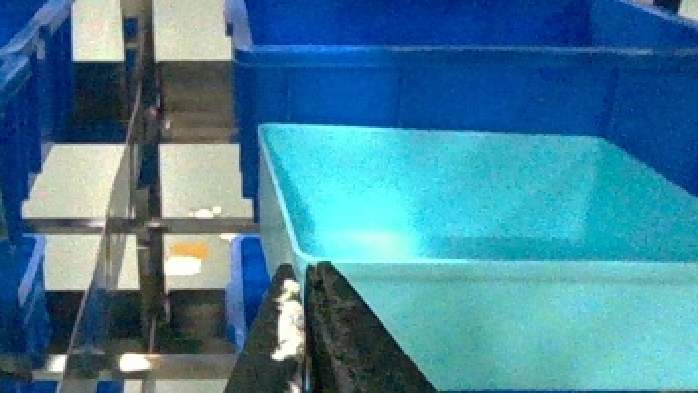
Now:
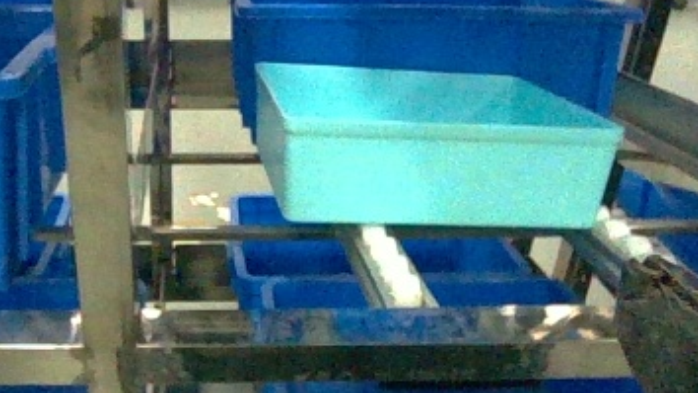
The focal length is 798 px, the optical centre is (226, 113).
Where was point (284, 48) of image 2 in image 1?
[297, 103]
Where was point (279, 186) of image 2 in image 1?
hidden
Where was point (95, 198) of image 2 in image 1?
out of view
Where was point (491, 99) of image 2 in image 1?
[569, 171]
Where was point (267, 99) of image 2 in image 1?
[272, 198]
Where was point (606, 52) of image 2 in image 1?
out of view
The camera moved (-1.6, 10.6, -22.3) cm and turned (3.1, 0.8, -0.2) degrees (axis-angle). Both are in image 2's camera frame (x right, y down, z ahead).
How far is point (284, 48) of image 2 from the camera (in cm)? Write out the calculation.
In image 1: (297, 103)
Lens distortion: small
Without the rotation = (297, 103) rotated by (-3.1, -0.8, 0.2) degrees = (286, 146)
Shift in y = 146 - 48 = 98 px
Pixels from centre = 146 - 113 = 33 px
Depth = (focal length · move down - pixels from centre · move ahead) / shift = (798 · 10.6 - 33 · (-22.3)) / 98 = (8458.8 - (-735.9)) / 98 = 9194.7 / 98 = 93.8 cm
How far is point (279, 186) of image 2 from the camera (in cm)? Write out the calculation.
In image 1: hidden, so can't triangulate
Depth by eye ≈ 74.7 cm
